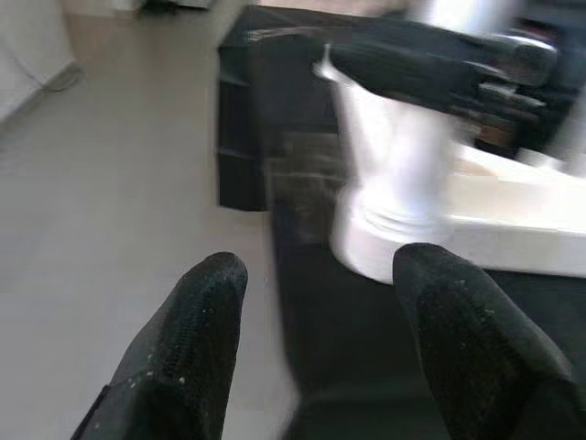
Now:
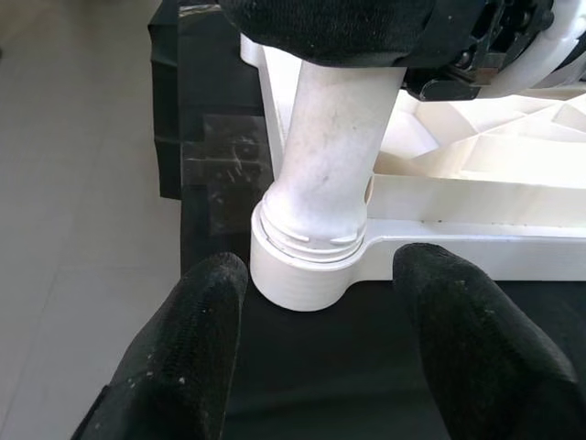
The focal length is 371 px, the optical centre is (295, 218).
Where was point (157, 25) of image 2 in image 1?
[227, 47]
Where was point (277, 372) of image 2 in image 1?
[370, 375]
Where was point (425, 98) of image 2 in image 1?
moved
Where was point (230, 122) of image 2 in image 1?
[308, 139]
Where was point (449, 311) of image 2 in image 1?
on the gripper
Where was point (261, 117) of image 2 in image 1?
[336, 135]
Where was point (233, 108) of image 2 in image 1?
[310, 126]
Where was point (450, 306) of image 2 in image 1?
on the gripper
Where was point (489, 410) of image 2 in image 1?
on the gripper
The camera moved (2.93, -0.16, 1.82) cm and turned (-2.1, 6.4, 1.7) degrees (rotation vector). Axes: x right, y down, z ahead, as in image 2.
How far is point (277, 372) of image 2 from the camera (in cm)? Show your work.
In image 1: (370, 375)
Lens distortion: small
Corrected for the turn = (370, 375) rotated by (2.1, -6.4, -1.7) degrees = (331, 355)
Parallax in x = 331 - 277 = 54 px
Pixels from centre = 331 - 295 = 36 px
Depth = (focal length * move right - pixels from centre * move ahead) / parallax = (371 * 2.93 - 36 * 1.82) / 54 = (1087.03 - 65.52) / 54 = 1021.51 / 54 = 18.9 cm
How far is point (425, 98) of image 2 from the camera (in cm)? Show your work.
In image 1: it moved, so can't triangulate
Depth by eye ≈ 14.0 cm
